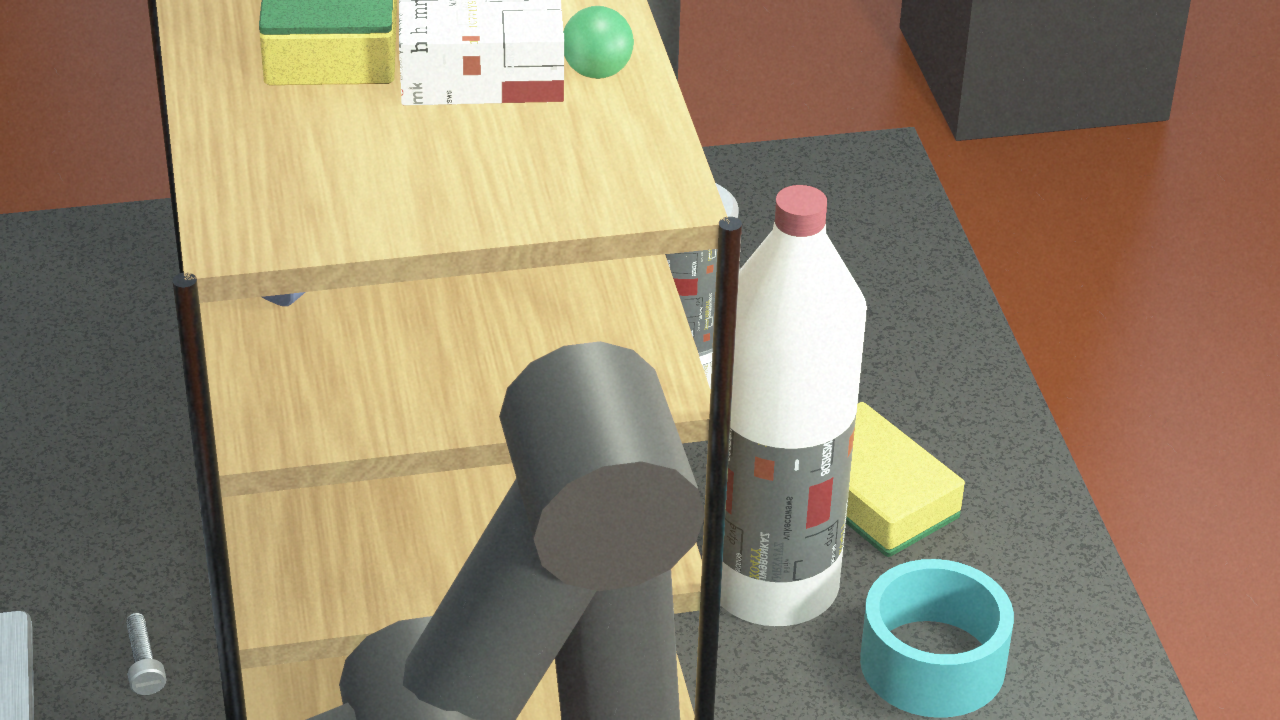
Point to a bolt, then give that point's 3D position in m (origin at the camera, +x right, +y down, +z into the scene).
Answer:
(144,664), at (-0.309, 0.190, 1.610)

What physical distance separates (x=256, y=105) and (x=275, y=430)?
0.176 m

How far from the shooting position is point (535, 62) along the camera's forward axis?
138.8 cm

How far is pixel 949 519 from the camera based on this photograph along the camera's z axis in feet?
5.750

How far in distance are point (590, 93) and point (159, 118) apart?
6.422 ft

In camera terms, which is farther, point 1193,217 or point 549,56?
point 1193,217

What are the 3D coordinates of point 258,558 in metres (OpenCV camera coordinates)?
(-0.223, 0.116, 1.506)

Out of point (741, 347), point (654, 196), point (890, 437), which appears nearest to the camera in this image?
point (654, 196)

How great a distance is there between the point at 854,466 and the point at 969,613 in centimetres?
14.0

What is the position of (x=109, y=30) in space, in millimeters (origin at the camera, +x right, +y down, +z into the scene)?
(-705, -438, 3430)

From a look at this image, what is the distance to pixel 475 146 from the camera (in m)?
1.372

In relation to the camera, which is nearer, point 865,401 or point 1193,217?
point 865,401

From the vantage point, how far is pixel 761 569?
64.88 inches

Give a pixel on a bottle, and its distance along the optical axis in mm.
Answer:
(791, 419), 1564 mm

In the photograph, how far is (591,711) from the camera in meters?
1.111

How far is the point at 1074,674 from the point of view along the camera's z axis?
1.651 metres

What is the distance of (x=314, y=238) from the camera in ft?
4.290

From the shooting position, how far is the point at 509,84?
139.6 cm

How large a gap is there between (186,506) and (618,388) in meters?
0.784
